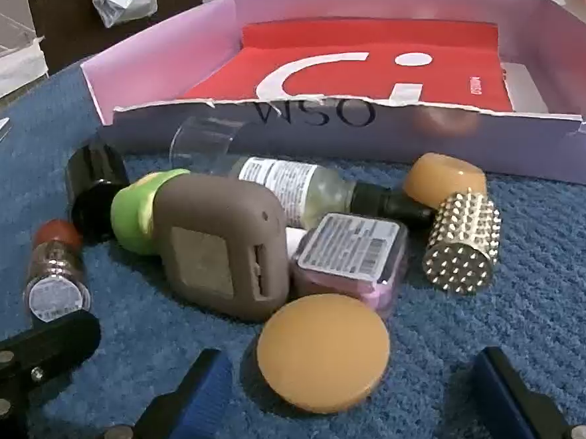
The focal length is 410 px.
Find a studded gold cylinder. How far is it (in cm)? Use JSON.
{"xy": [465, 238], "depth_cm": 13.2}
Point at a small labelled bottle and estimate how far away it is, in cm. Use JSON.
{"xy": [309, 190], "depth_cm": 15.7}
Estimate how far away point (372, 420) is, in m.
0.11
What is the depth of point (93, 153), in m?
0.18
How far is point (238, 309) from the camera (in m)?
0.13
